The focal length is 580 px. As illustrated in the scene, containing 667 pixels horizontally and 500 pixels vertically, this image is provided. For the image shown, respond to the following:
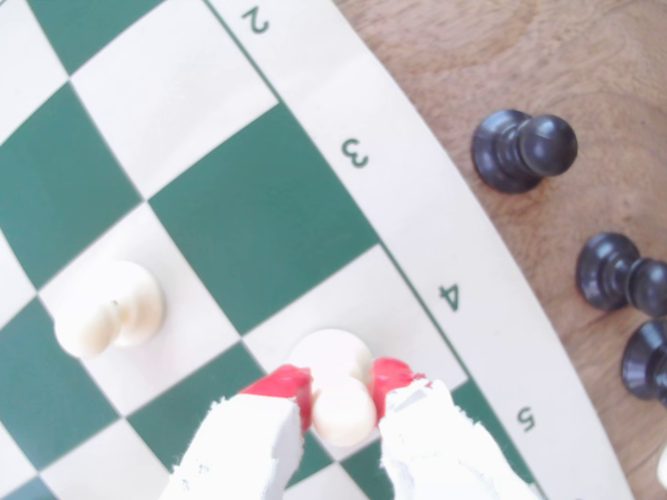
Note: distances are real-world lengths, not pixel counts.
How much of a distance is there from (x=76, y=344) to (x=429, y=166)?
0.080 meters

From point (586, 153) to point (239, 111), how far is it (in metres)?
0.079

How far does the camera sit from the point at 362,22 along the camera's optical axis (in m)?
0.117

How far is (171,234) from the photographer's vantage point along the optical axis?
0.121 meters

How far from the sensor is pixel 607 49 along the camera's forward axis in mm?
117

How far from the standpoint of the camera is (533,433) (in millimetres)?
126

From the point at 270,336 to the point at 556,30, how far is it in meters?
0.098

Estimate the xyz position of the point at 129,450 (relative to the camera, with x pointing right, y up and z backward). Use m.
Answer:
(-0.050, -0.050, -0.126)

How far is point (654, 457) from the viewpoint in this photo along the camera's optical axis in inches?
5.04

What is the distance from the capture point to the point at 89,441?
0.413ft

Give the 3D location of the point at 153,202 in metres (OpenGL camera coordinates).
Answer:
(-0.039, 0.011, -0.120)

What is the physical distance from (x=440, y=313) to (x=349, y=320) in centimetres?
2.0

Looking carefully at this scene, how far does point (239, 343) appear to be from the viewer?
123mm

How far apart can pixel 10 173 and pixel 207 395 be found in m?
0.073

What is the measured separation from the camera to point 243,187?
0.393ft

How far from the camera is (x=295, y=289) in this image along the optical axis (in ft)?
0.400

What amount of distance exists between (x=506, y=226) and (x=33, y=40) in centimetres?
12.3

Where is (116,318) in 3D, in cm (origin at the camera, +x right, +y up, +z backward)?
(-4.1, -1.3, -10.2)
